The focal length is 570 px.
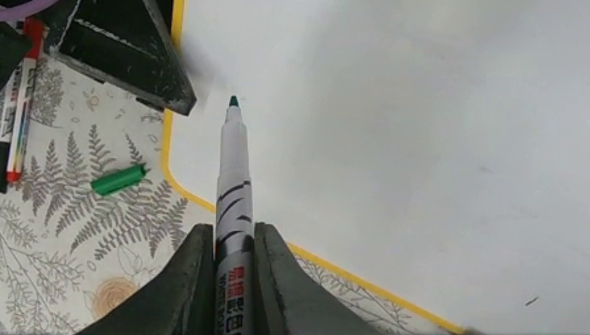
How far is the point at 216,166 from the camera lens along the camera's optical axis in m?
0.375

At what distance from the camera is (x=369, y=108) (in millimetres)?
302

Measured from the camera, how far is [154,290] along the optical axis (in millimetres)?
96

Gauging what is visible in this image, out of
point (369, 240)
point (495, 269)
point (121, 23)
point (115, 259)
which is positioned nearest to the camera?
point (121, 23)

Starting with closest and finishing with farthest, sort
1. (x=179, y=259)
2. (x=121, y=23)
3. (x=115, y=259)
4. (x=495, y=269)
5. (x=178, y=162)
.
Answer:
(x=179, y=259), (x=121, y=23), (x=495, y=269), (x=178, y=162), (x=115, y=259)

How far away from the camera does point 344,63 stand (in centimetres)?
29.1

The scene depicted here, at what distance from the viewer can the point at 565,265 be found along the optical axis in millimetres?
315

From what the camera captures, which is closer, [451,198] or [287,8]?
[287,8]

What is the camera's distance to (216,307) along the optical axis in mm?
117

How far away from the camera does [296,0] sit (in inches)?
10.98

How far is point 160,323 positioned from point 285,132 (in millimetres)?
256

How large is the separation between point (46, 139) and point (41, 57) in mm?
68

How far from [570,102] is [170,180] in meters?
0.254

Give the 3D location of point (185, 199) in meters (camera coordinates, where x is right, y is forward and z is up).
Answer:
(-0.084, 0.427, -0.024)

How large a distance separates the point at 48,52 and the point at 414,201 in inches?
8.64

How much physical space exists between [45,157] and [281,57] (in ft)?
0.793

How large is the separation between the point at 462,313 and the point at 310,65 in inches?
7.35

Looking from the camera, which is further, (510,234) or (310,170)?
(310,170)

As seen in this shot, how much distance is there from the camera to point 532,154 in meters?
0.283

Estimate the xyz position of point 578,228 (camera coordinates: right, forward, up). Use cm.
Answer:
(14.1, 29.9, -3.1)

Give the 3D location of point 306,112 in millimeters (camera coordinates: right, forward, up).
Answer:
(5, 319, 30)

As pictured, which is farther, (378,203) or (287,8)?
(378,203)

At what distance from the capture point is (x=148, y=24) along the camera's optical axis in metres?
0.309
